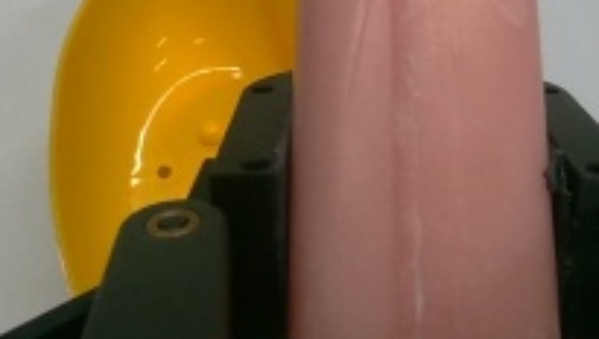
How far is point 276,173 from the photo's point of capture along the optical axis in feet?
0.264

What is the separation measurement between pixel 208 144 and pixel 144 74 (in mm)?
26

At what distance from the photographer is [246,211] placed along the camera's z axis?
0.082 metres

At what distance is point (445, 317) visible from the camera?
0.231 ft

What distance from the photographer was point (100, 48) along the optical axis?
166 millimetres

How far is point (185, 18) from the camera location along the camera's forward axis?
0.588 ft

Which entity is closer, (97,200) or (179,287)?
(179,287)

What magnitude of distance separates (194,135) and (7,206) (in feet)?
0.214

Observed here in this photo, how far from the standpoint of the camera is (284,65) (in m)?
0.184

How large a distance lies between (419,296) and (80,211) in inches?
4.03

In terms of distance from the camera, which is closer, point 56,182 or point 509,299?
point 509,299

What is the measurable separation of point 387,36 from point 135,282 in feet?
0.135

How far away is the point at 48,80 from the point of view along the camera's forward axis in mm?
218

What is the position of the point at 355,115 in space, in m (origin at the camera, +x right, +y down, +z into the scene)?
(0.007, -0.007, 0.078)

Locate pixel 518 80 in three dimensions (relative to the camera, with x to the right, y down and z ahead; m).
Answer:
(0.028, -0.012, 0.079)

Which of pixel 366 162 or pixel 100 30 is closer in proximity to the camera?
pixel 366 162

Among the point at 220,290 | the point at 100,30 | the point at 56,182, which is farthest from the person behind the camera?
the point at 100,30

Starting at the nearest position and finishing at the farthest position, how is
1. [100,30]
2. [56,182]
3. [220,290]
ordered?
[220,290] < [56,182] < [100,30]

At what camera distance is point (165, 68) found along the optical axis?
18.1 centimetres

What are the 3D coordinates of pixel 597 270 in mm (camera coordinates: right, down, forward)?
(38, 13, 79)

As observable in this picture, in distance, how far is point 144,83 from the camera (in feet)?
0.587

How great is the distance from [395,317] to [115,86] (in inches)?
4.80
